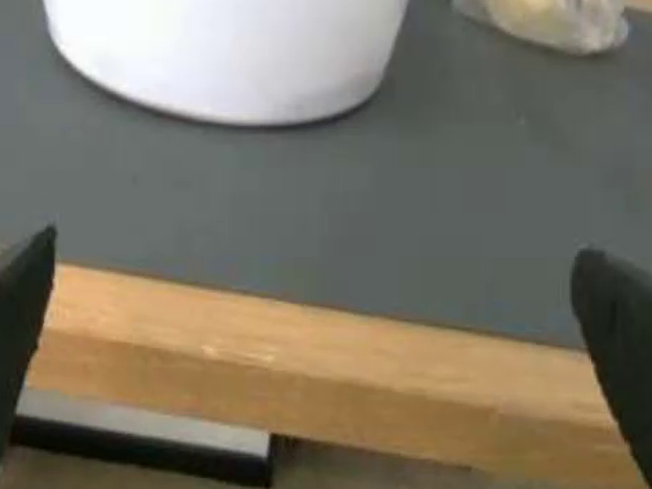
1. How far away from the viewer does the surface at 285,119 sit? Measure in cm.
33.1 centimeters.
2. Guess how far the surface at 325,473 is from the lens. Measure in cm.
125.7 centimeters.
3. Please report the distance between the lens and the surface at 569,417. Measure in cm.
23.9 centimeters.
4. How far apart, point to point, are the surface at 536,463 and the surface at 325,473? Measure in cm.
104.8 centimeters.
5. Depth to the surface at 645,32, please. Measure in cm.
55.8 centimeters.
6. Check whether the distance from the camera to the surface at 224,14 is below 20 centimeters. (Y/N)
N.
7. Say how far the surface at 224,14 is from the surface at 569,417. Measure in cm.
18.4 centimeters.
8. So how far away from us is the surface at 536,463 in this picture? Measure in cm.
24.6 centimeters.
